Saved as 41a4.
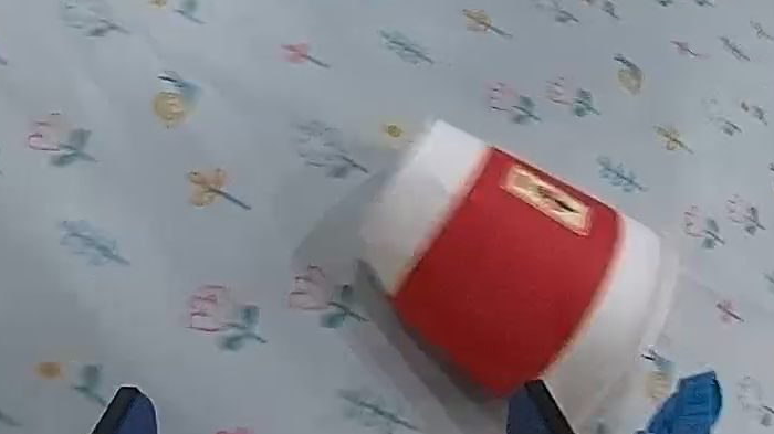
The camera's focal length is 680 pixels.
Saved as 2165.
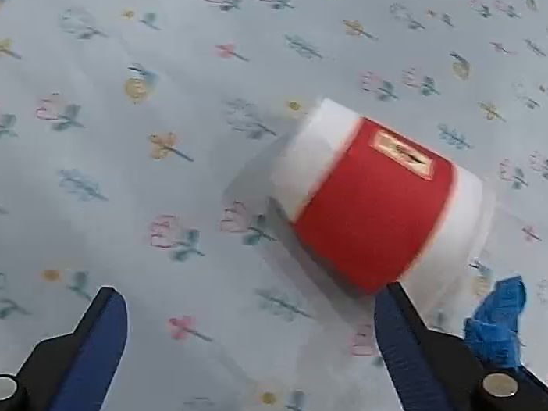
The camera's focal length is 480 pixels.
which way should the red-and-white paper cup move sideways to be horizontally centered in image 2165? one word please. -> Left.
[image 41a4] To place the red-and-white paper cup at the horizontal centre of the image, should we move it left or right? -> Left.
